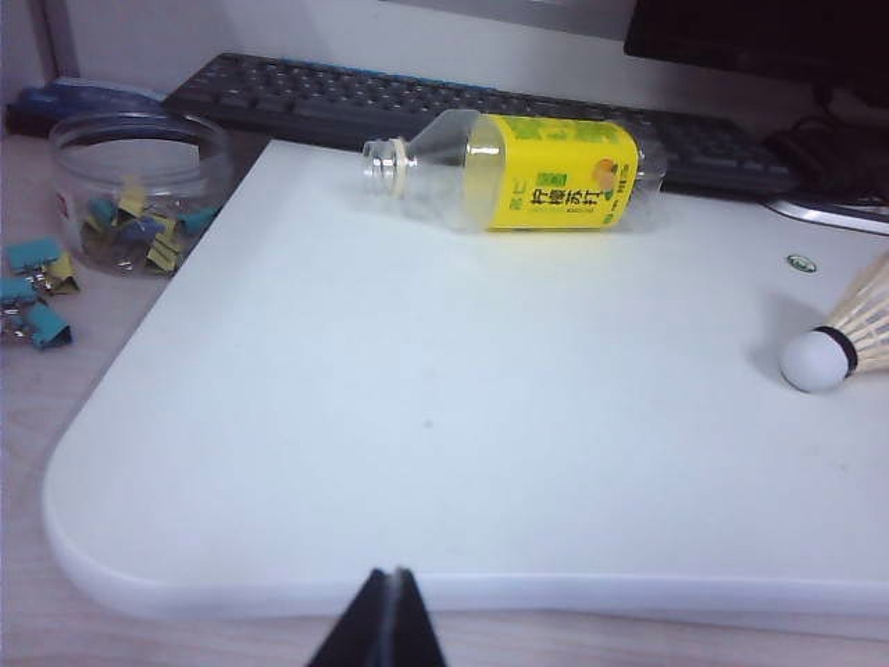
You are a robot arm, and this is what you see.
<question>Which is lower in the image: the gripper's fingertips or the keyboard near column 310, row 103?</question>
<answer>the gripper's fingertips</answer>
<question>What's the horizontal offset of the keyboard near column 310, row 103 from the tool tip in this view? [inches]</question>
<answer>3.8 inches to the left</answer>
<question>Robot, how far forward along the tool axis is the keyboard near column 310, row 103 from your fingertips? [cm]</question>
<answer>39.7 centimeters</answer>
